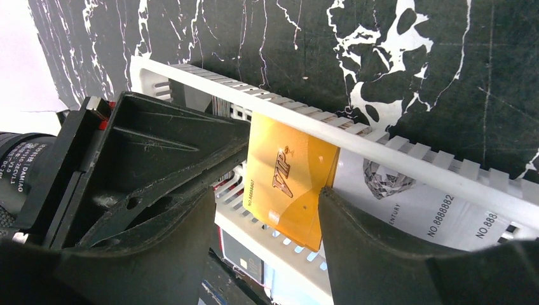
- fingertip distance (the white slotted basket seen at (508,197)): 10.0 centimeters
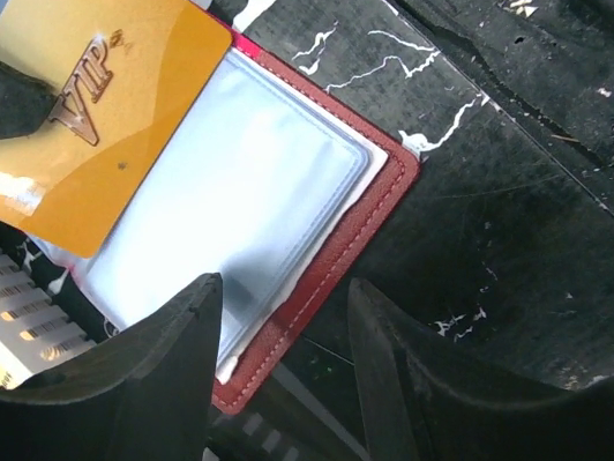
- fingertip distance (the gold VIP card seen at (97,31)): 8.9 centimeters
